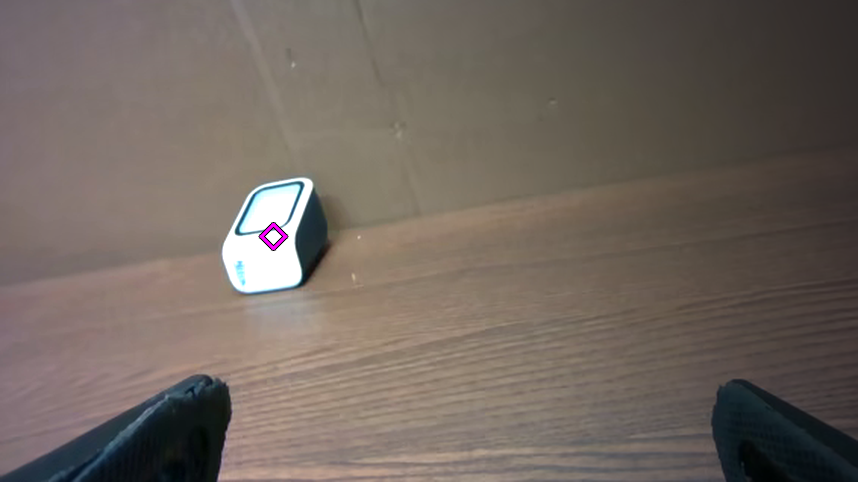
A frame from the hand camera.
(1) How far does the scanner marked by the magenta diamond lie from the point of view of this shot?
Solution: Approximately 0.540 m
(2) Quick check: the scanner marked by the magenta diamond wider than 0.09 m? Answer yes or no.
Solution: Yes
